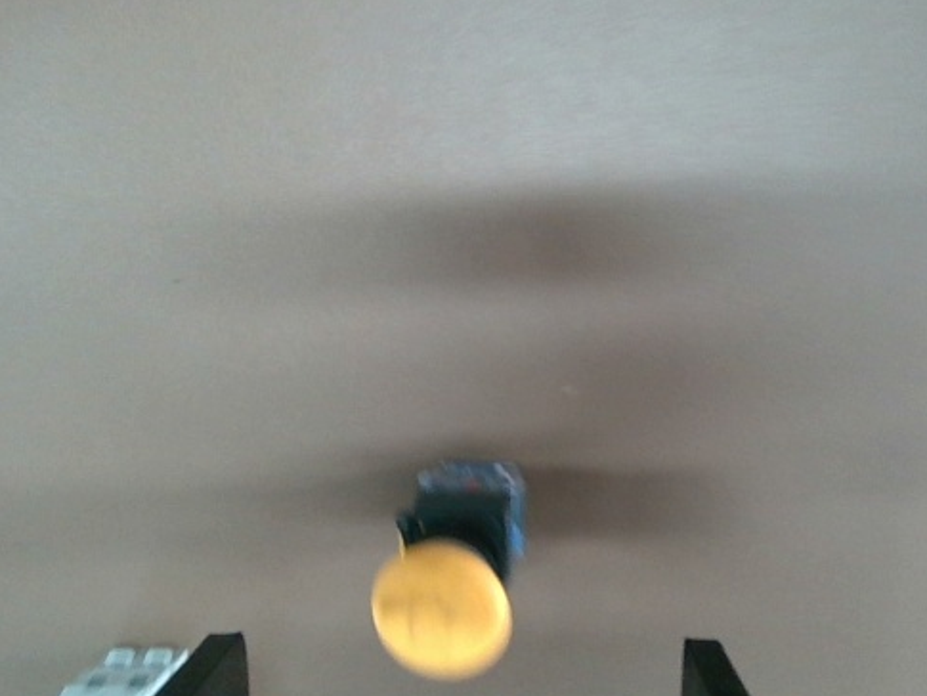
**Question:** I need the width of the yellow cap. Measure in cm. Roughly is fine. Digits only.
**Answer:** 4

**Question:** Depth to the yellow cap, please. Measure in cm. Roughly is fine. Digits only.
**Answer:** 20

